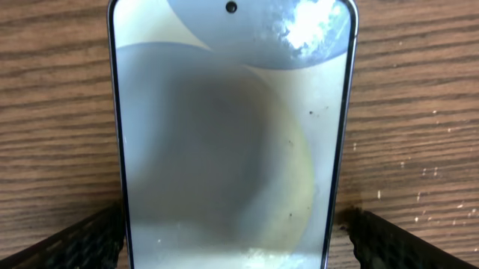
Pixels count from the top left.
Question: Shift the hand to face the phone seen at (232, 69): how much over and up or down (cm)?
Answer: 0.2 cm left, then 5.6 cm up

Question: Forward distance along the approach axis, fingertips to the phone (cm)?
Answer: 0.9 cm

